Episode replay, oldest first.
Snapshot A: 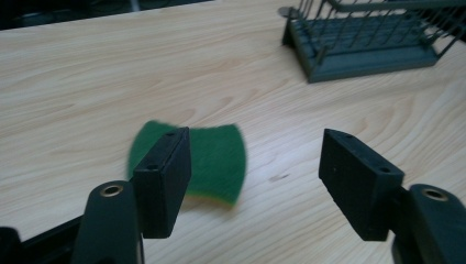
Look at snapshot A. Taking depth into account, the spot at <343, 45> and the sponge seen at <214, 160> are 26.0 centimetres apart.
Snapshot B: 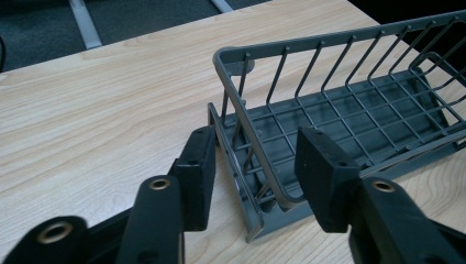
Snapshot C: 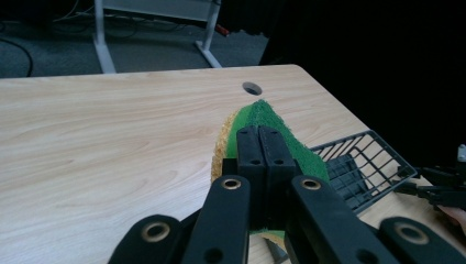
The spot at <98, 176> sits 30.0 centimetres from the camera.
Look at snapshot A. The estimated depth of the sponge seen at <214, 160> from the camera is 20.4 centimetres.
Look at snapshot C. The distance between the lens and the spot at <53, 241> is 23.9 centimetres.
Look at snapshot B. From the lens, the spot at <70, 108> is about 22.1 centimetres away.
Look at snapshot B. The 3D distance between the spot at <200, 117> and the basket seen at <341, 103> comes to 14.6 centimetres.
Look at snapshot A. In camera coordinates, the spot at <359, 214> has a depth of 7.5 centimetres.
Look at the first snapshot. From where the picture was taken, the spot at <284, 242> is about 19.6 centimetres away.
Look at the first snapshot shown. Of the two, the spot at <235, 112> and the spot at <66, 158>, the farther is the spot at <235, 112>.
